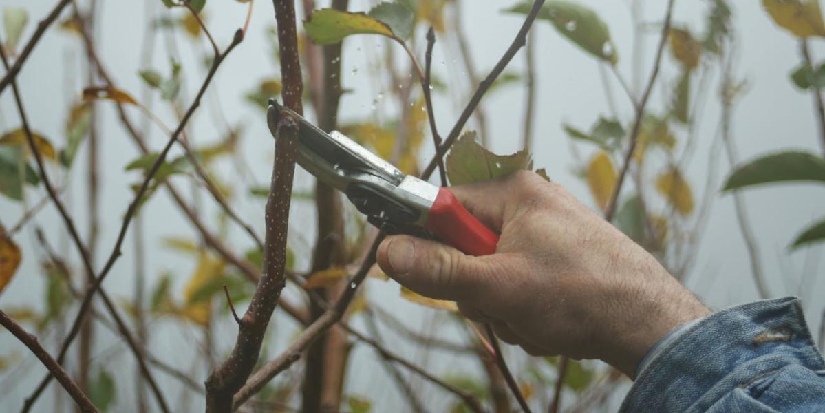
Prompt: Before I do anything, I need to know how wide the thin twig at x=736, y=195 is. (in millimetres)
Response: About 4mm, judging by the image.

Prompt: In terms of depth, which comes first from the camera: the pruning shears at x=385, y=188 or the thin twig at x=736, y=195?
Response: The closer one is the pruning shears.

